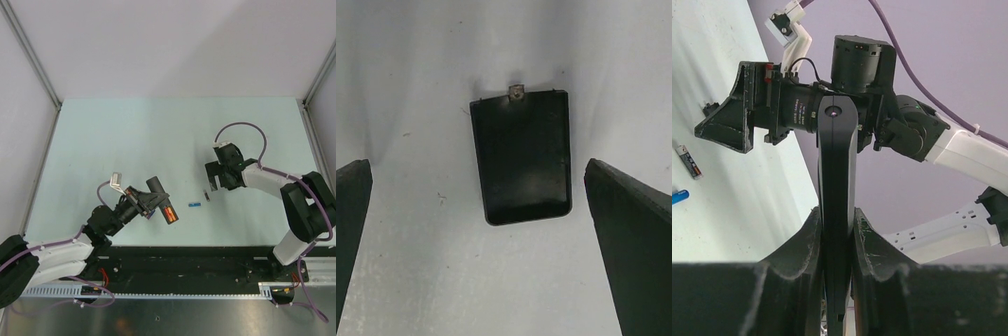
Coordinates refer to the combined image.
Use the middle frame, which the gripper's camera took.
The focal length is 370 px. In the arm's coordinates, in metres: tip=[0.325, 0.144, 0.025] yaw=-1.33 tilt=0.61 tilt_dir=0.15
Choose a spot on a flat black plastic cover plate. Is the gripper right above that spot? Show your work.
Flat black plastic cover plate: at (523, 161)
Spot straight below the gripper: (476, 160)
Gap right in the image ≈ 0.020 m
Gap up in the image ≈ -0.001 m
Image right, in the arm's axes = (cos(yaw), sin(yaw)) = (cos(-1.33), sin(-1.33)) = (0.238, -0.971)
Image up, in the arm's axes = (-sin(yaw), cos(yaw)) = (0.971, 0.238)
Move = gap right * image right + gap up * image up = 0.020 * (0.238, -0.971) + (-0.001) * (0.971, 0.238) = (0.004, -0.020) m
New position = tip + move = (0.325, 0.144) + (0.004, -0.020) = (0.329, 0.124) m
Distance to move = sqrt(0.004^2 + (-0.020)^2) = 0.02040 m
Lined up (within 0.02 m)? 0.02040 >= 0.02, so no
